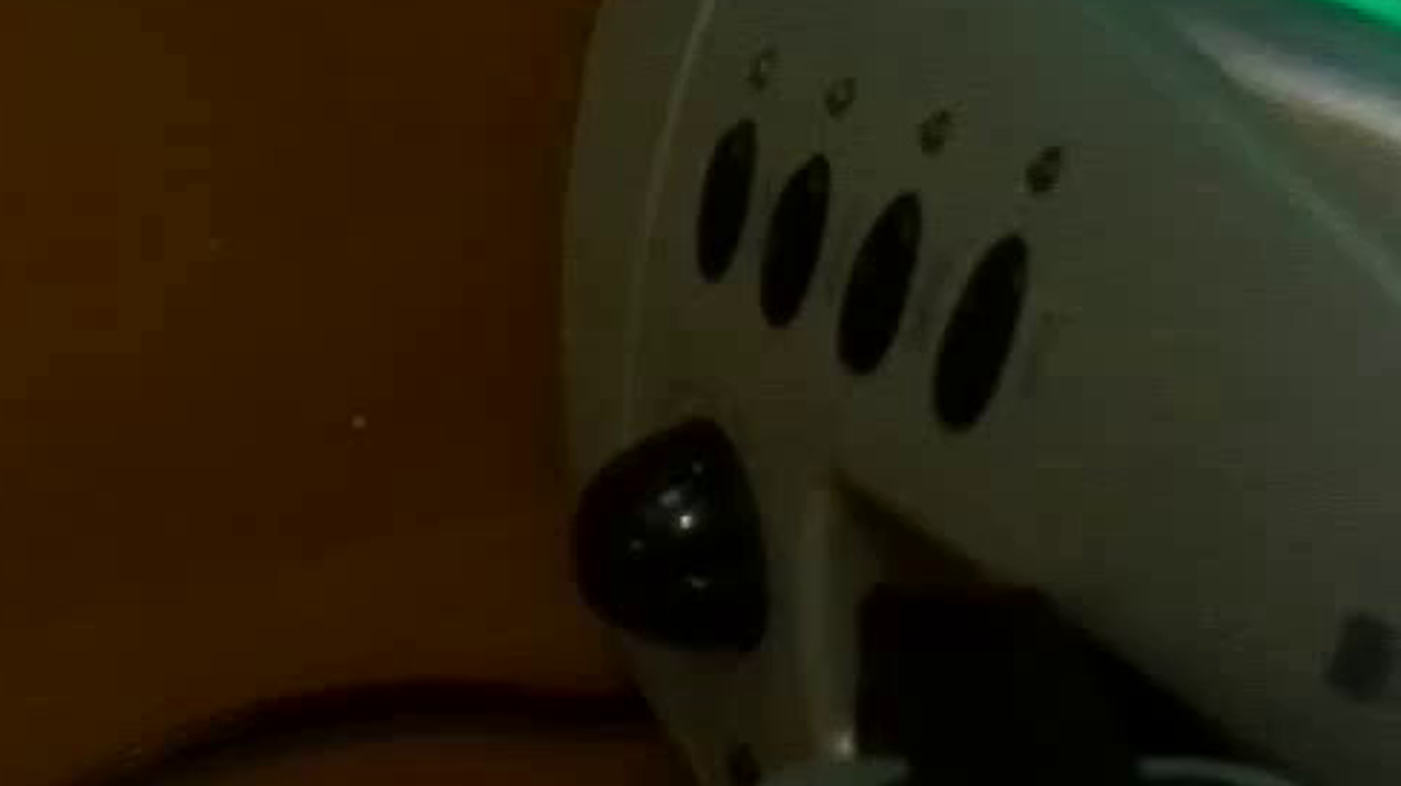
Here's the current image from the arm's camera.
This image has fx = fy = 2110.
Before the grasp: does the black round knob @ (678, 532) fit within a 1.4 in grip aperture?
yep
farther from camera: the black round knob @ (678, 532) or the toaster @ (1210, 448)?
black round knob
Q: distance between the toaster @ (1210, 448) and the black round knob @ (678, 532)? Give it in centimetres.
6.7
